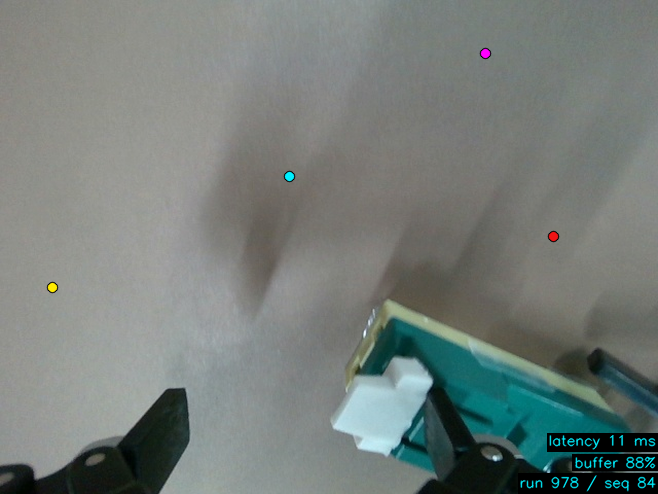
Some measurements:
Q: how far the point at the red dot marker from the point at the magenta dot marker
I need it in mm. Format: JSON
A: {"estimate_mm": 81}
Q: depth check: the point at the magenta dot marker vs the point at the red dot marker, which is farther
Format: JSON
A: {"estimate": "point at the red dot marker"}
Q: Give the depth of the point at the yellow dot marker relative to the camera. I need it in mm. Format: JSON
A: {"estimate_mm": 183}
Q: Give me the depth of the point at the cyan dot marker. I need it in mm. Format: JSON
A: {"estimate_mm": 163}
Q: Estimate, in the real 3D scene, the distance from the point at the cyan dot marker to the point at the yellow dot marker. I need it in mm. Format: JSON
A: {"estimate_mm": 123}
